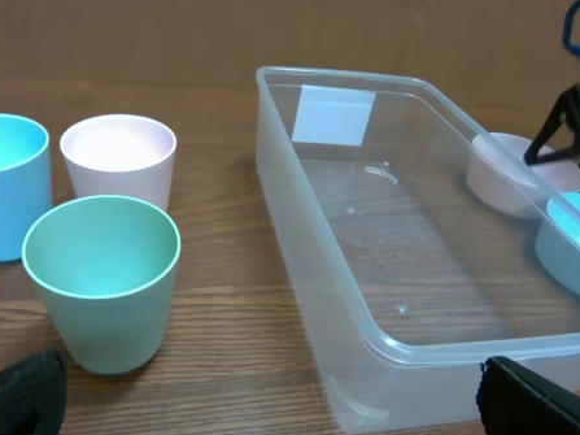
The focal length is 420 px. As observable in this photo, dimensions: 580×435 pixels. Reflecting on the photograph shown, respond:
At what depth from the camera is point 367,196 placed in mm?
439

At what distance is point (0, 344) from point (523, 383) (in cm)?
27.8

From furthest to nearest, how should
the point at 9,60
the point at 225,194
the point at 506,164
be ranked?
the point at 9,60
the point at 225,194
the point at 506,164

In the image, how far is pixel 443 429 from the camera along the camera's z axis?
0.255 m

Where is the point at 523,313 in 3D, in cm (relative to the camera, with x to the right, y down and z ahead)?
(17.6, 7.2, 32.1)

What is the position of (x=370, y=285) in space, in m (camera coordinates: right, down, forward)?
(0.064, 0.054, 0.339)

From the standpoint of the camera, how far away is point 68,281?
24.6cm

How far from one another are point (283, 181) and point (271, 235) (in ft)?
0.206

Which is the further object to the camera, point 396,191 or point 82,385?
point 396,191

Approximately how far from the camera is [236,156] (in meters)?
0.460

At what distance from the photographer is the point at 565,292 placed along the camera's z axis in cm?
28.8

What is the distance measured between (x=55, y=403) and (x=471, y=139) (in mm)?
372

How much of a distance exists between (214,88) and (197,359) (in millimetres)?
427

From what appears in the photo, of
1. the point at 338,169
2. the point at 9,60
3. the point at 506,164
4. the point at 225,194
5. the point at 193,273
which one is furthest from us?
the point at 9,60

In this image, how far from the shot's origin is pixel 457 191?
393mm

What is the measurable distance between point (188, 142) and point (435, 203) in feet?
0.884

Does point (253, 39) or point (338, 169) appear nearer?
point (338, 169)

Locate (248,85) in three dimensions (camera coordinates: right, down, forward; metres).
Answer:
(-0.060, -0.189, 0.601)

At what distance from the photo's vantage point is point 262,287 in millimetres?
319

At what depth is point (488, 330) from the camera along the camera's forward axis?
12.73 inches

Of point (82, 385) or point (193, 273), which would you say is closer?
point (82, 385)

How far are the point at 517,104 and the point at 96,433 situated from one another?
2.510 feet

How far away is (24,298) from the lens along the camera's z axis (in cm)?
27.3
